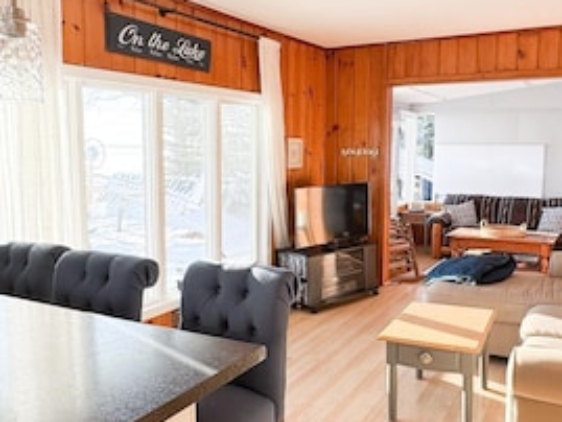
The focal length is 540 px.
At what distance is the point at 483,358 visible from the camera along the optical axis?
2.95 m

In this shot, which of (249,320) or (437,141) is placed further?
(437,141)

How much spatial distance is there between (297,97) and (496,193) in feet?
14.6

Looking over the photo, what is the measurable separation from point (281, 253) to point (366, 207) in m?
1.08

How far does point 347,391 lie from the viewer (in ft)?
10.4

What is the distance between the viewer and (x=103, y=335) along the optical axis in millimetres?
1648

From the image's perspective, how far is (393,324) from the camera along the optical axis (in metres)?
2.87

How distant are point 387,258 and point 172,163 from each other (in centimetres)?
262

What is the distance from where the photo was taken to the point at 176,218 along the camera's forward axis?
4.15m

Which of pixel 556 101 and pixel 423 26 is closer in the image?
pixel 423 26

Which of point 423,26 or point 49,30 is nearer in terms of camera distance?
point 49,30

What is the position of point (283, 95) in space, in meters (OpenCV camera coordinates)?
(0.06, -1.08, 4.99)

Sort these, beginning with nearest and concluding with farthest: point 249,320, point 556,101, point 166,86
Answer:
point 249,320
point 166,86
point 556,101

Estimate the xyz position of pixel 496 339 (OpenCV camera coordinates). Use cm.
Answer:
(142, 83, 333)

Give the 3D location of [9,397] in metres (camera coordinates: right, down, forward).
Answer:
(-0.57, 0.41, 1.26)

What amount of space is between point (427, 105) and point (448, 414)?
6828 mm

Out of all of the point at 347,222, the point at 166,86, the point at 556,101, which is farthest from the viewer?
the point at 556,101

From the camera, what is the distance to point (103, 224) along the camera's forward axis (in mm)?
3596

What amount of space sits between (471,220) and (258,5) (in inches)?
191

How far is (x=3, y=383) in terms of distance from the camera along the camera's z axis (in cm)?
134

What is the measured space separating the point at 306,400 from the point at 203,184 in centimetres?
196

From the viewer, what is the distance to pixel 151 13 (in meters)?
3.73

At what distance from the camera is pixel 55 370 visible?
1.40m
